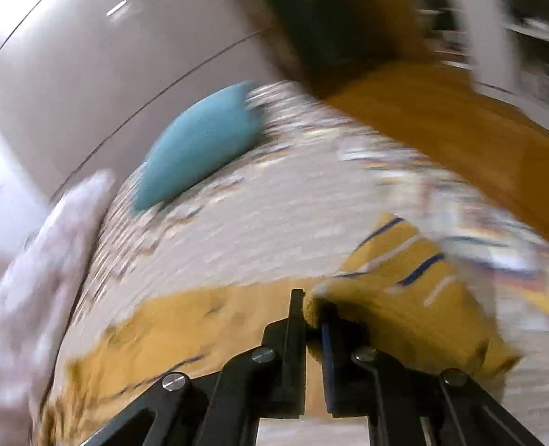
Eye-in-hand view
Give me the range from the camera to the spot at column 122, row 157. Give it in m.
1.882
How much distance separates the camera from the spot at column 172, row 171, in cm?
65.5
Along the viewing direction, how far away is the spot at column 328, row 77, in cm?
254.5
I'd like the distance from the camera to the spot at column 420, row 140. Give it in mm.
1313
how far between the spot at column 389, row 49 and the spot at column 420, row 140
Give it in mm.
1483
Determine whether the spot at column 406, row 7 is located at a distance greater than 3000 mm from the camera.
No.
